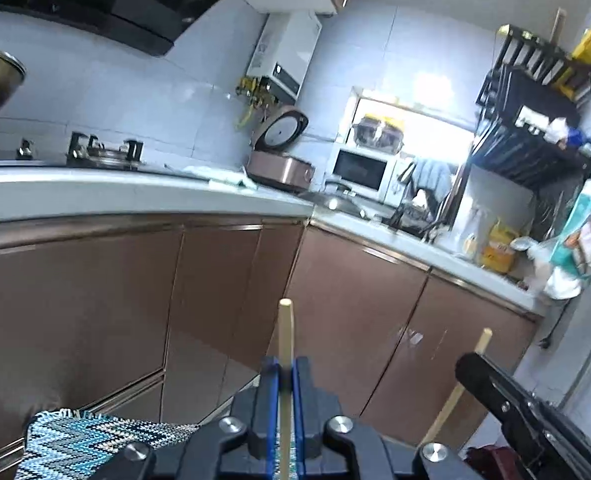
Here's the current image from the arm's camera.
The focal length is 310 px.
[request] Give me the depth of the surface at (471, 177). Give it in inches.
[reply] 52
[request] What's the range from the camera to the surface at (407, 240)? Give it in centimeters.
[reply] 93
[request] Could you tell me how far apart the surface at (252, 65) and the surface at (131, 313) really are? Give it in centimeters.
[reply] 125
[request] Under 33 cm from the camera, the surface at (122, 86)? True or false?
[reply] False.
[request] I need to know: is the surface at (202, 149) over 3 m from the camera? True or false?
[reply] False.
